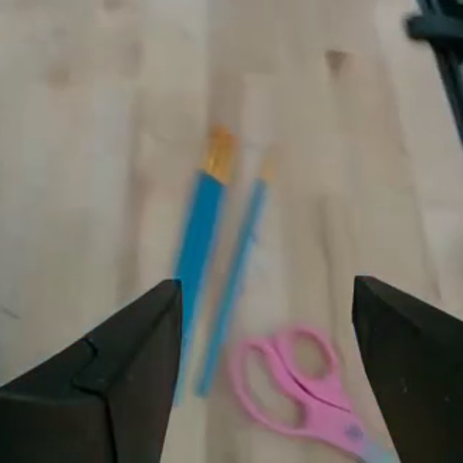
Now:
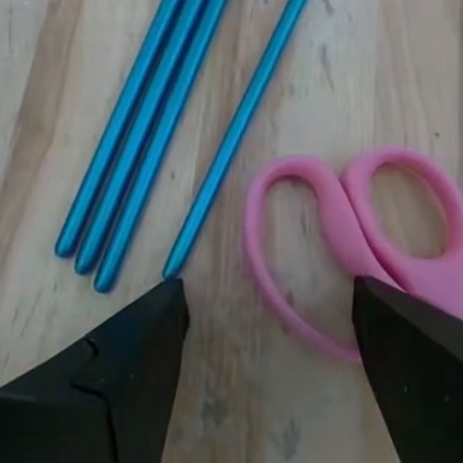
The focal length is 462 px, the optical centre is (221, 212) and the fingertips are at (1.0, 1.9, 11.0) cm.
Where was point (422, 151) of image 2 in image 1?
[313, 323]
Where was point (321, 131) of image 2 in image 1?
[263, 313]
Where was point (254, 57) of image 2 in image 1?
[225, 273]
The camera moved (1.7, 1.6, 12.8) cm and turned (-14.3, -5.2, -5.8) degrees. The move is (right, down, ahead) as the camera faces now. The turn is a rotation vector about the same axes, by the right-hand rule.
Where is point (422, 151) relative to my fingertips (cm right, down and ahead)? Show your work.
In image 1: (313, 323)
Lens distortion: small
With the camera's turn undone = (313, 323) rotated by (14.3, 5.2, 5.8) degrees = (348, 218)
Disparity in x = 348 − 422 = -74 px
Pixels from centre = 348 − 221 = 127 px
Depth = (focal length × move right − pixels from centre × move ahead) ÷ disparity = (462 × 1.7 − 127 × 12.8) ÷ (-74) = (785.4 − 1625.6) ÷ (-74) = -840.2 ÷ (-74) = 11.4 cm
Right of the camera = (x − centre x) × depth ÷ focal length = (422 − 221) × 11.4 ÷ 462 = 5.0 cm
Down from the camera = (y − centre y) × depth ÷ focal length = (151 − 212) × 11.4 ÷ 462 = -1.5 cm
From the fingertips = (right, down, depth) − fingertips = (5.0, -1.5, 11.4) − (1.0, 1.9, 11.0) = (4.0, -3.4, 0.4) cm
Between the fingers? no
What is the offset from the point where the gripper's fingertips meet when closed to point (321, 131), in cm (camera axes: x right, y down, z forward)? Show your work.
In image 1: (263, 313)
Lens distortion: small
With the camera's turn undone = (263, 313) rotated by (14.3, 5.2, 5.8) degrees = (300, 202)
Disparity in y = 202 − 131 = 71 px
Pixels from centre = 202 − 212 = -10 px
Depth = (focal length × move down − pixels from centre × move ahead) ÷ disparity = (462 × 1.6 − (-10) × 12.8) ÷ 71 = (739.2 − (-128)) ÷ 71 = 867.2 ÷ 71 = 12.2 cm
Right of the camera = (x − centre x) × depth ÷ focal length = (321 − 221) × 12.2 ÷ 462 = 2.6 cm
Down from the camera = (y − centre y) × depth ÷ focal length = (131 − 212) × 12.2 ÷ 462 = -2.1 cm
From the fingertips = (right, down, depth) − fingertips = (2.6, -2.1, 12.2) − (1.0, 1.9, 11.0) = (1.6, -4.0, 1.2) cm
Between the fingers? no
